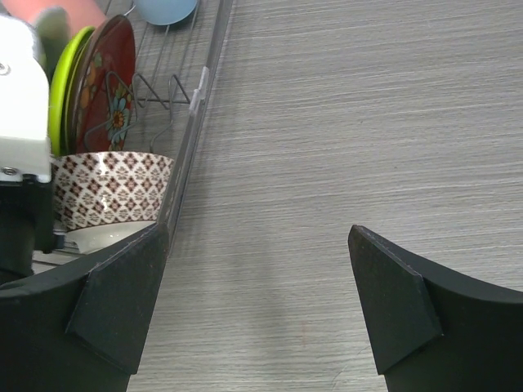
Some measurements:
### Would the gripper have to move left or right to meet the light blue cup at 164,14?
left

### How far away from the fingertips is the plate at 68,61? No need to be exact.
20cm

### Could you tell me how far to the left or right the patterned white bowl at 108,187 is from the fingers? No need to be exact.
10cm to the left

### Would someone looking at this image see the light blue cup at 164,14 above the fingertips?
yes

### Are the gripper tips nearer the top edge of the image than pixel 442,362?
yes

